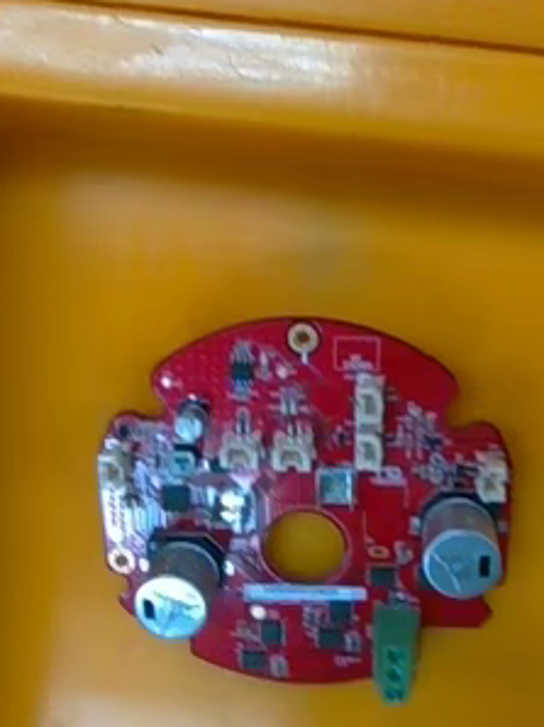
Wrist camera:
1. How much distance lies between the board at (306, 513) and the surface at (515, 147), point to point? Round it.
0.10 m
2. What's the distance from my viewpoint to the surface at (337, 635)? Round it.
0.23 m
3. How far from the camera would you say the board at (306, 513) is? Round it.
0.22 m
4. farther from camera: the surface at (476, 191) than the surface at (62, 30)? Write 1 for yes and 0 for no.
1
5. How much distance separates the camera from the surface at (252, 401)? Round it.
0.21 m
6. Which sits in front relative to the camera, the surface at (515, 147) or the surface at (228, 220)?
the surface at (515, 147)
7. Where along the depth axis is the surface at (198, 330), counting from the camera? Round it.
0.22 m
